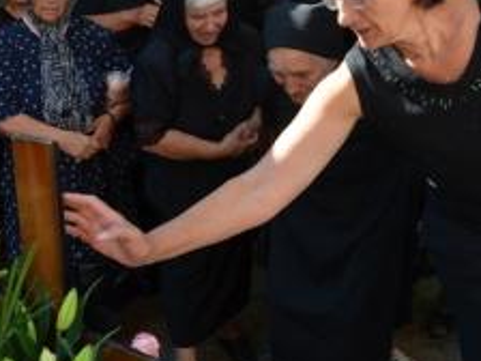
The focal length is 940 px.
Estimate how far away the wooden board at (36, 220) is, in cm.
122.9
